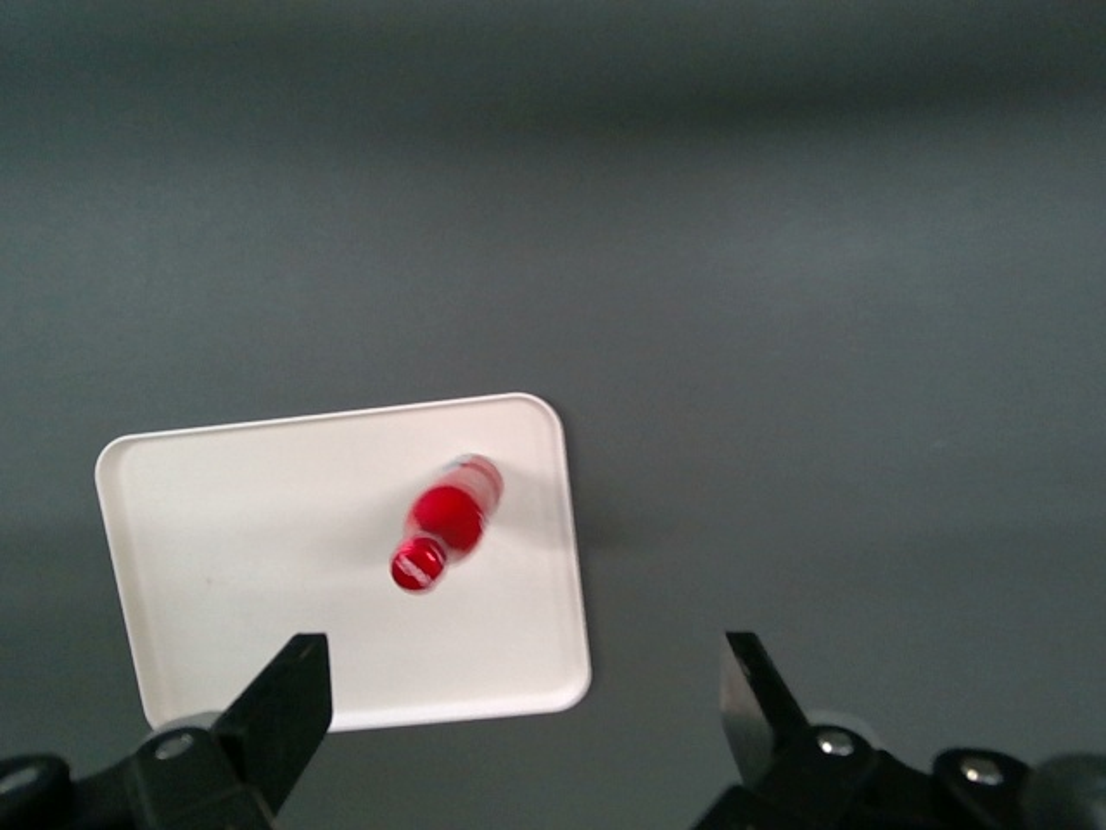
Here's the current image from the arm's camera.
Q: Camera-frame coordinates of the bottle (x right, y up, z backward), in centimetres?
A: (-6.8, -6.1, -39.8)
